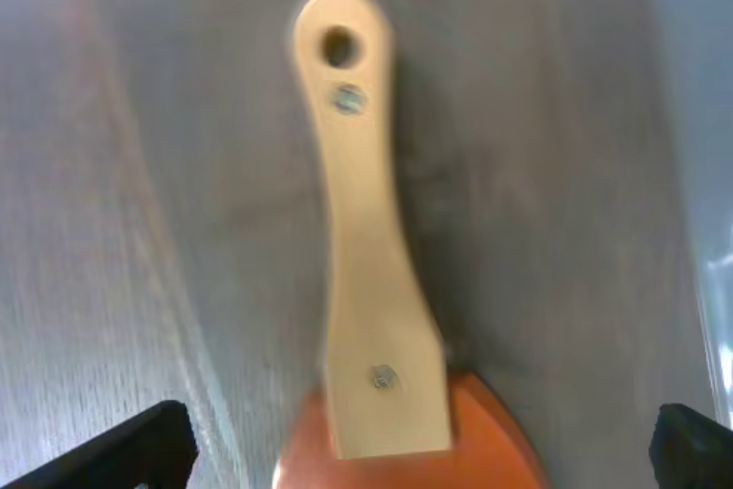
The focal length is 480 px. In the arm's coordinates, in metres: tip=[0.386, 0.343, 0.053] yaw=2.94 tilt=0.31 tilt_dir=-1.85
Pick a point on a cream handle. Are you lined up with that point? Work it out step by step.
Cream handle: pixel (387, 394)
Where the gripper would land: (414, 364)
Offset right in the picture ≈ -0.007 m
Offset up in the picture ≈ -0.009 m
Picture right, in the arm's axes = (cos(yaw), sin(yaw)) = (cos(2.94), sin(2.94)) = (-0.980, 0.200)
Picture up, in the arm's axes = (-sin(yaw), cos(yaw)) = (-0.200, -0.980)
Move = offset right × picture right + offset up × picture up = -0.007 × (-0.980, 0.200) + (-0.009) × (-0.200, -0.980) = (0.009, 0.007) m
Target = tip + move = (0.386, 0.343) + (0.009, 0.007) = (0.395, 0.350) m
Length of the move = √(0.009² + 0.007²) = 0.011 m
Lined up (within 0.02 m)? 0.011 < 0.02, so yes
